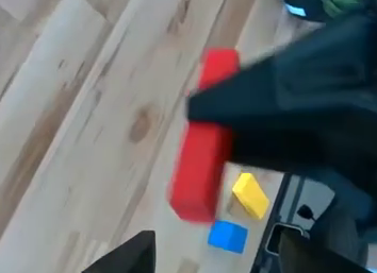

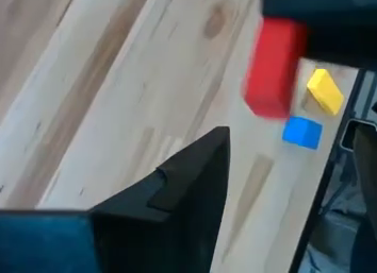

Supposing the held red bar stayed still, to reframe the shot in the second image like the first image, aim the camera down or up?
Up.
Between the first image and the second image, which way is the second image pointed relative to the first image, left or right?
Left.
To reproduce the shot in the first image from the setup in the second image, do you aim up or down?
Up.
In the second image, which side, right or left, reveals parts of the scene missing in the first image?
Left.
